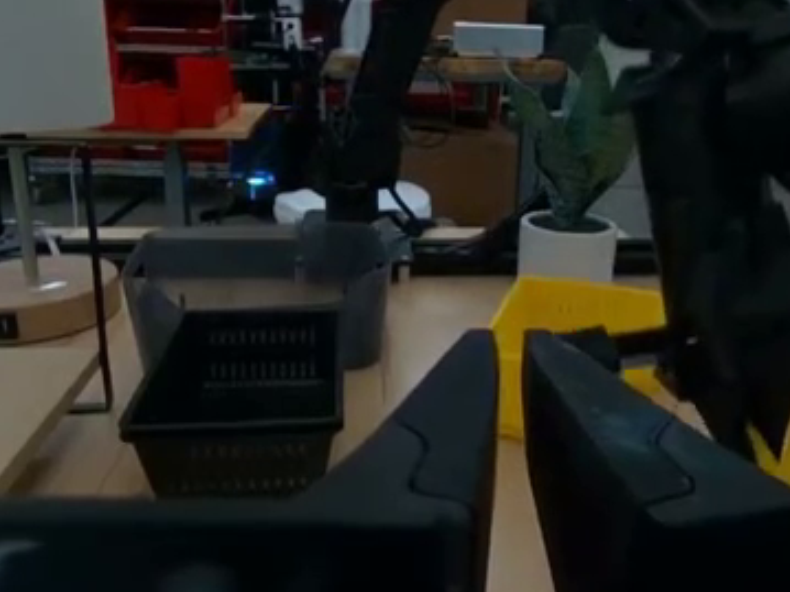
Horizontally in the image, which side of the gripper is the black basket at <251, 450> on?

Left.

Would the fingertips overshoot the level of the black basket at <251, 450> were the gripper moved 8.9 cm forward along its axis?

No.

